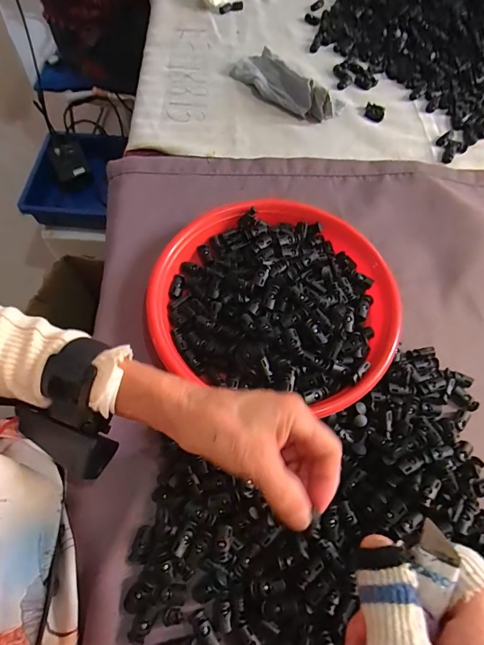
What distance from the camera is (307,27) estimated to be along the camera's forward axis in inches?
26.28

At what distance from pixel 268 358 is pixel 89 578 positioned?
0.235 meters

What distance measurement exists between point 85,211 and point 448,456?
0.794m

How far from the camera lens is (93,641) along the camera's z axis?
27.7 centimetres

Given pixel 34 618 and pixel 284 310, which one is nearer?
pixel 34 618

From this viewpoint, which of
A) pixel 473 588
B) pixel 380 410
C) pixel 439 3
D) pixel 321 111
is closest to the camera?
pixel 473 588

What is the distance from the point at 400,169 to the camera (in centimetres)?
50.5

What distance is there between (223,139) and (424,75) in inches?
13.24

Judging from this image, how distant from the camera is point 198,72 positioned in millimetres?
608

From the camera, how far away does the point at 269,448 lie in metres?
0.229

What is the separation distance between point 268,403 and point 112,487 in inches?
7.15

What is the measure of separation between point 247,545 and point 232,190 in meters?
0.409

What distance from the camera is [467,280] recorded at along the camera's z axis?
0.439m

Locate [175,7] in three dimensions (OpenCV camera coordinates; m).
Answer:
(-0.117, -0.558, 0.690)

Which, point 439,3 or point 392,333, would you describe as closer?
point 392,333

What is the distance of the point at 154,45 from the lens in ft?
2.100

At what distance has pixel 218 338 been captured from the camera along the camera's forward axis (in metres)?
0.377

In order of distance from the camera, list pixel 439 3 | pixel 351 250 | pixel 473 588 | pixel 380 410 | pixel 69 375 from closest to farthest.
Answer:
1. pixel 473 588
2. pixel 69 375
3. pixel 380 410
4. pixel 351 250
5. pixel 439 3

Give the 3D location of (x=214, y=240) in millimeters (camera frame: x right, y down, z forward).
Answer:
(-32, -95, 445)

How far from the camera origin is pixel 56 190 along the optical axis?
2.884ft

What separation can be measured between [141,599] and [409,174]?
54.9cm

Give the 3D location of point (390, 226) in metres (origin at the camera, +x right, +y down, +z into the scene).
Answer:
(0.185, -0.119, 0.474)

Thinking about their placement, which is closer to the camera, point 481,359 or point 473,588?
point 473,588
